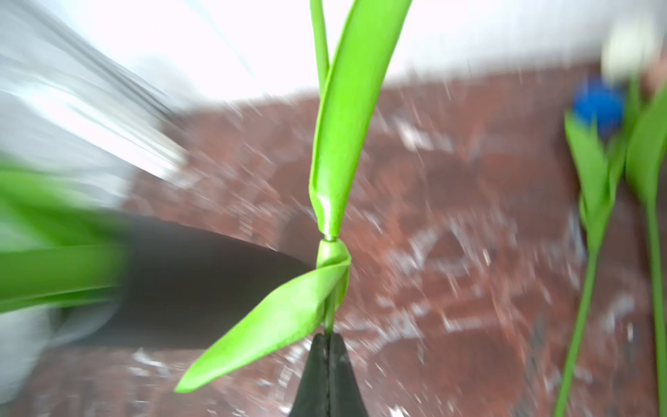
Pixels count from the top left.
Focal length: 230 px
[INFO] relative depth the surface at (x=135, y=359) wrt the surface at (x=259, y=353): 0.29 m
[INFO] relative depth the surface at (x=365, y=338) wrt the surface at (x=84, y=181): -0.33 m
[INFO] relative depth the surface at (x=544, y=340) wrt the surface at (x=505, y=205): -0.05 m
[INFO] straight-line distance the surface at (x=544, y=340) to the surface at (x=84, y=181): 0.90 m
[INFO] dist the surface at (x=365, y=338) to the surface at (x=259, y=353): 0.20 m
